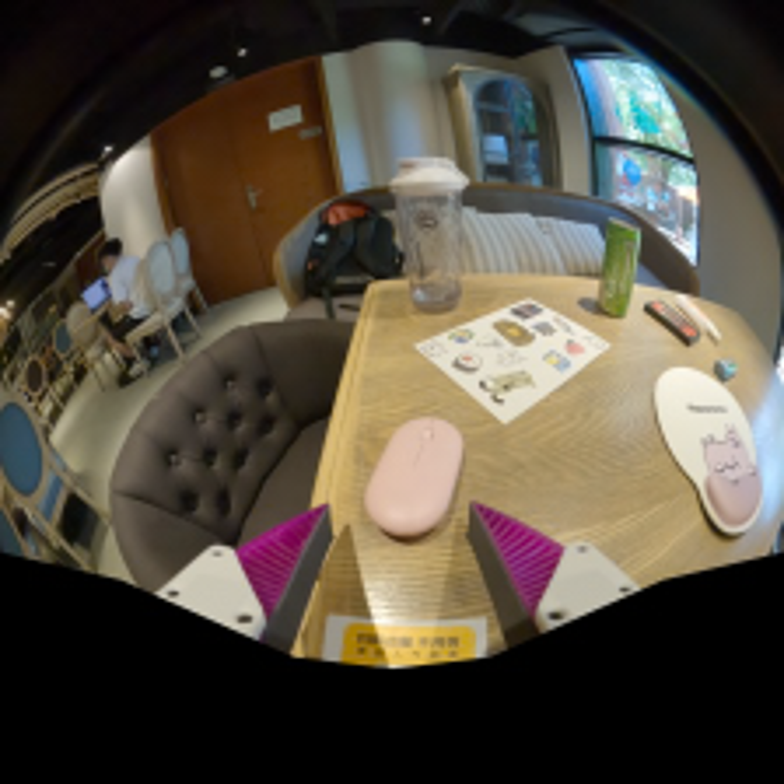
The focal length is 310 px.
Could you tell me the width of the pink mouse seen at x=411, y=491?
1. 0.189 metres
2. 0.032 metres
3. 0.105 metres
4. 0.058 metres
4
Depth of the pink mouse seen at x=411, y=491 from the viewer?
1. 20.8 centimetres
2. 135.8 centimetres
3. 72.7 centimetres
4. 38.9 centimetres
1
